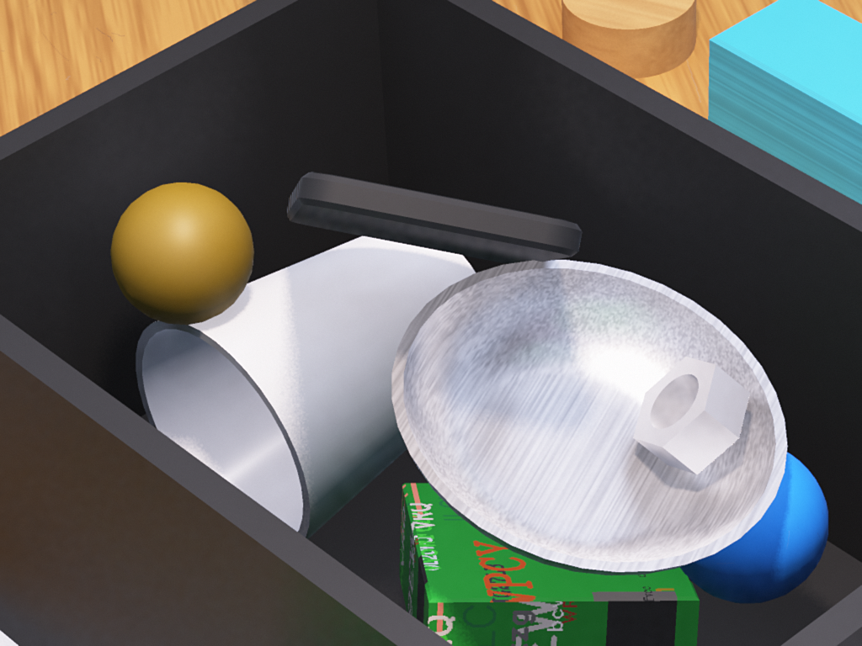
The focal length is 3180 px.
Question: Which is closer: the cup at pixel column 301, row 371, the phone at pixel column 430, row 220?
Answer: phone

Question: the depth at the bowl at pixel column 563, row 412? Answer in centimeters. Number only.
Answer: 83.7

Question: How far back from the lens is the nut at pixel column 692, row 415? Answer in centimeters. Number only.
Answer: 81.2

Question: Find the depth of the spot at pixel column 599, row 489. Answer in centimeters. Number only.
Answer: 82.2

Question: What's the range from the camera to the spot at pixel column 194, row 344? Answer in centimeters. Number only.
Answer: 93.5

Question: distance camera the spot at pixel column 612, row 483
Answer in centimeters. Number only.
Answer: 82.4

